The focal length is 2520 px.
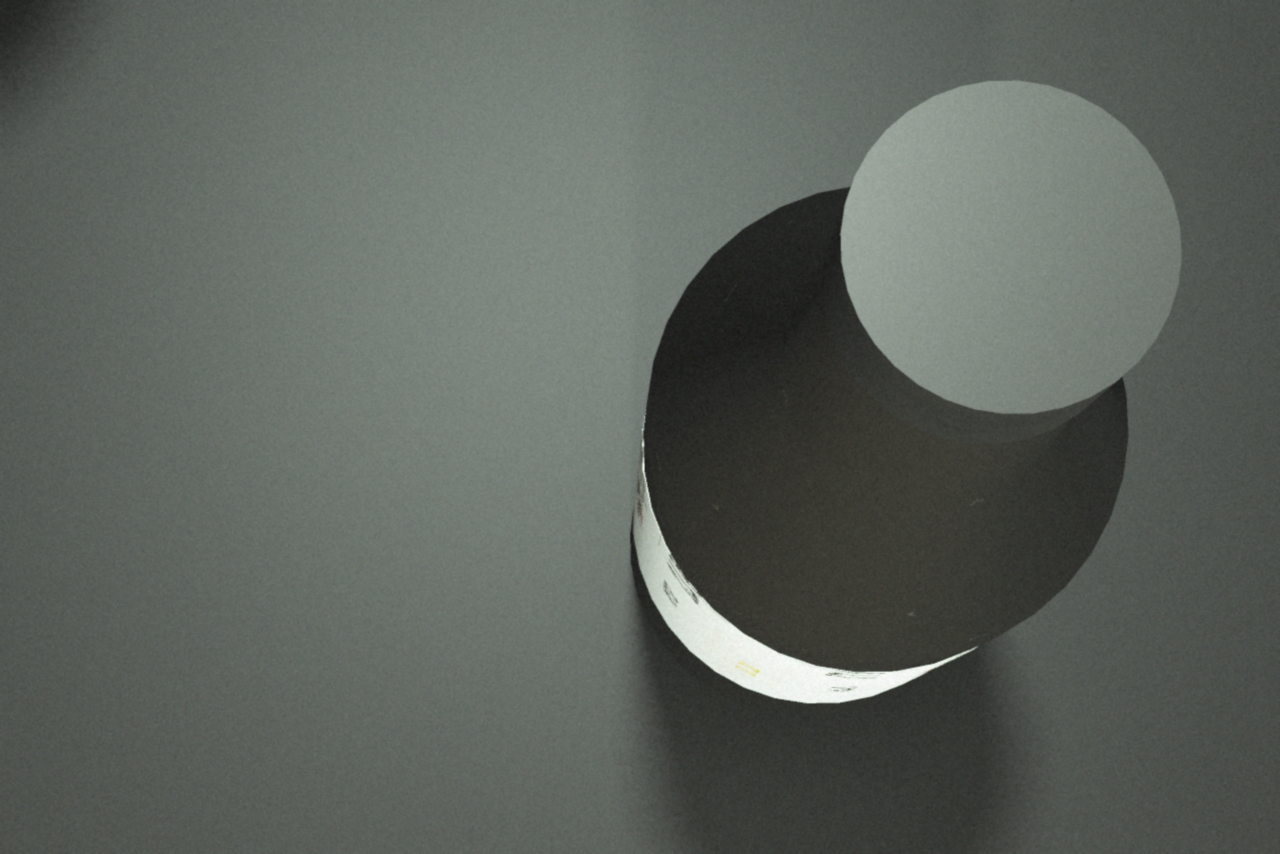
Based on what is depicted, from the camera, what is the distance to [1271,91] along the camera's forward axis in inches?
18.25

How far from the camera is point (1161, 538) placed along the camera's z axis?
450 mm

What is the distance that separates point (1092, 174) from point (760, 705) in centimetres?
22.3

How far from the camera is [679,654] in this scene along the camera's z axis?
429 millimetres

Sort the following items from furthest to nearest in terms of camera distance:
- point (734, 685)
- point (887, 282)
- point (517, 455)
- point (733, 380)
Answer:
point (517, 455) > point (734, 685) > point (733, 380) > point (887, 282)

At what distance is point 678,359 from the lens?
304 millimetres

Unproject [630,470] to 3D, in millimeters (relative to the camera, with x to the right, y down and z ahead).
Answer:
(-2, 8, 450)

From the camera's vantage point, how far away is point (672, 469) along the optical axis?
0.305 m

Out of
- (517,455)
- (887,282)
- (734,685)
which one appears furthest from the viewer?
(517,455)

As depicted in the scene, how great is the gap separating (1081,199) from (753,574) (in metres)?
0.091

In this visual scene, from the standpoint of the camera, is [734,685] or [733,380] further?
[734,685]

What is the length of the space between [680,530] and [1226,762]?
0.570 feet

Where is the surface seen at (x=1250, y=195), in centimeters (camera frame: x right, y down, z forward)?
(11.2, -4.2, 46.0)

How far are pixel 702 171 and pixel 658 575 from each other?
0.114 metres

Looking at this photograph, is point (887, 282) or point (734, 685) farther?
point (734, 685)

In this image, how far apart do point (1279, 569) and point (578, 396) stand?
0.424 feet

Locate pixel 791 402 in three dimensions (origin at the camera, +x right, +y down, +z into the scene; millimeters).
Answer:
(16, -3, 272)

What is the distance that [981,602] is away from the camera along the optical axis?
0.297 m

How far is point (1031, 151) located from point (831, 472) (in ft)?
0.197

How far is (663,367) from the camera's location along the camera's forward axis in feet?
1.013

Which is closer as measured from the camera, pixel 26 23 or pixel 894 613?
pixel 894 613

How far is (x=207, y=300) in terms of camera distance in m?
0.454

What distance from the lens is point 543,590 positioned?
1.464ft
